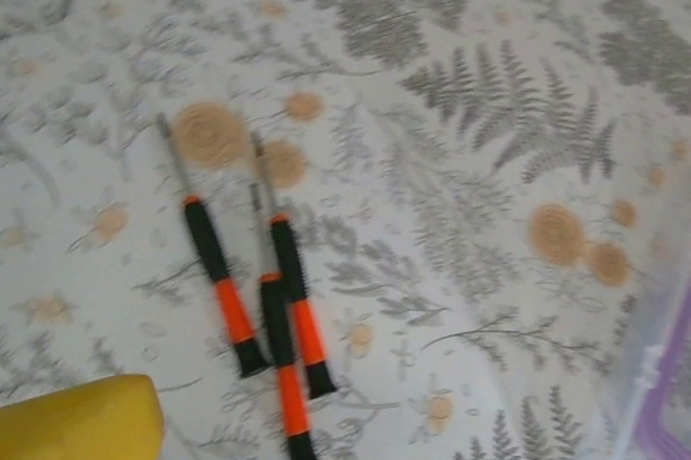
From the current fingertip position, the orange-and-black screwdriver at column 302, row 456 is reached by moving 6.1 centimeters left, 15.2 centimeters down and 11.0 centimeters forward.
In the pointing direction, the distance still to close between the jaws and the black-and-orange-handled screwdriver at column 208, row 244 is 16.8 centimeters.
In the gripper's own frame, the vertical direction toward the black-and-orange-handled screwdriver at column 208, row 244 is down.
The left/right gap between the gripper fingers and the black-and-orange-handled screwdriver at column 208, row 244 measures 11.1 centimeters left.
